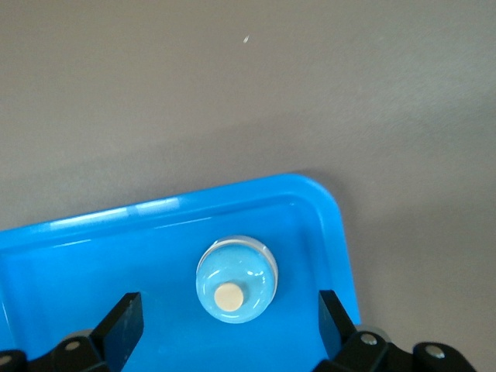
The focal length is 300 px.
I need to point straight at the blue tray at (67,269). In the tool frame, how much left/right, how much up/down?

left: 15.0 centimeters and down: 2.5 centimeters

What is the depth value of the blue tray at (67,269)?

26.4 centimeters

